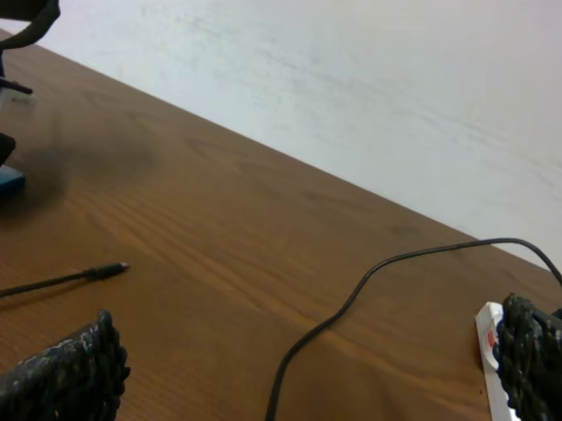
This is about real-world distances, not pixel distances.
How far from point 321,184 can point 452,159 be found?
0.199 metres

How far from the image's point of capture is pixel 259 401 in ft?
0.855

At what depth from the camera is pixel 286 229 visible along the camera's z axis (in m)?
0.449

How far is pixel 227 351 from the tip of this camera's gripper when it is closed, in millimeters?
210

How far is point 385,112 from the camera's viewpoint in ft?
1.840

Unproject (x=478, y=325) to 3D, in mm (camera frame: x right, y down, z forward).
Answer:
(207, 121, 386)

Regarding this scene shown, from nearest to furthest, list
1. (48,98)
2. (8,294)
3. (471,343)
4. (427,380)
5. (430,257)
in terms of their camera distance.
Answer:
(8,294) < (427,380) < (471,343) < (430,257) < (48,98)

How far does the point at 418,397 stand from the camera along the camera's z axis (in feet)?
0.976

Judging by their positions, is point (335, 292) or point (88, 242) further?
point (335, 292)

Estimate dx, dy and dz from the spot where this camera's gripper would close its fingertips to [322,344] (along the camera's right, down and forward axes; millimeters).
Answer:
(30, 78, 223)

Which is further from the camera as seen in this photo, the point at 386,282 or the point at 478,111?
the point at 478,111

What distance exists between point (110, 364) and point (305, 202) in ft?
1.422

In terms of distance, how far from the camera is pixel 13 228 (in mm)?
334

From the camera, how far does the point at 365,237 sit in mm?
484

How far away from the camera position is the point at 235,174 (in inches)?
20.92

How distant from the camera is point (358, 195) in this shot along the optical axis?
0.585m

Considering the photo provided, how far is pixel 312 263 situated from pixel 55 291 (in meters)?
0.233

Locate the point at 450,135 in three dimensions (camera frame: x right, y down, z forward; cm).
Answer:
(24.7, -11.0, 54.1)

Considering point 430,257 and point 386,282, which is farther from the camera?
point 430,257

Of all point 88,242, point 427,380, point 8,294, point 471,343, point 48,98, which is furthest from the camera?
point 48,98

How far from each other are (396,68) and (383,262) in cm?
28.2

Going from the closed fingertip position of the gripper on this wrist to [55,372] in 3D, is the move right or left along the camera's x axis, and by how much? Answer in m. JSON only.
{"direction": "left", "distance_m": 0.047}

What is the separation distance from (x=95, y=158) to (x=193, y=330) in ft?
0.904

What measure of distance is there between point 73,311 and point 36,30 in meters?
0.222

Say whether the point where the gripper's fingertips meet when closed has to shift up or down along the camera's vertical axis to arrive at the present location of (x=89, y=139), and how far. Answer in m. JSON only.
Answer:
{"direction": "up", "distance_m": 0.125}

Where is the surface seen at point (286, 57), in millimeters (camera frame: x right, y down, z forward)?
(9, -234, 581)

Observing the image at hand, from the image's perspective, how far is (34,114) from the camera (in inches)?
20.22
